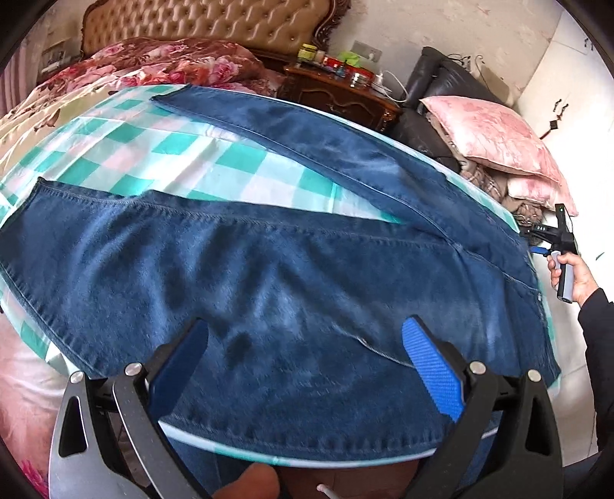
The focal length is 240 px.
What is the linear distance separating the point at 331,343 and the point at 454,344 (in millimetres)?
151

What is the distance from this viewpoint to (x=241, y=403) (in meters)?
0.139

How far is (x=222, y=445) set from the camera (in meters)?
0.118

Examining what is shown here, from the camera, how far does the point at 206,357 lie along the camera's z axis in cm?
15.1

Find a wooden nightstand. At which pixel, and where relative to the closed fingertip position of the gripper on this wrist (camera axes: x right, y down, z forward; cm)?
(338, 91), offset (14.4, -75.6, 74.4)

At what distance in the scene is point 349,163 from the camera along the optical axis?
1.150ft

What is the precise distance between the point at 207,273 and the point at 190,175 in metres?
0.137

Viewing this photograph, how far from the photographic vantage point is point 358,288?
0.223 m

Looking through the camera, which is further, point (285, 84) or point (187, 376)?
point (285, 84)

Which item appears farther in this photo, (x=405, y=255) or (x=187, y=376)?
(x=405, y=255)

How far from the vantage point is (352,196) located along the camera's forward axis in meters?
0.304

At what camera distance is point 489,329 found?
234mm

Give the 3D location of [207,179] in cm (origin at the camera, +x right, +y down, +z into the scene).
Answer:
(-11.5, -8.6, 25.2)

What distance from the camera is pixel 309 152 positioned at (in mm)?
337

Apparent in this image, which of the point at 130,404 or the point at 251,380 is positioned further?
the point at 251,380

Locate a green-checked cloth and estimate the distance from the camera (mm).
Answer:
(191, 153), 273 mm

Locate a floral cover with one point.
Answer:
(153,65)

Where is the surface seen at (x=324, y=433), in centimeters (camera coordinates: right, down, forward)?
(1.4, 13.3, 13.7)

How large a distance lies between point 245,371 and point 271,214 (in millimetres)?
157

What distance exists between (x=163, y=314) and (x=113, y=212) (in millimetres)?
136
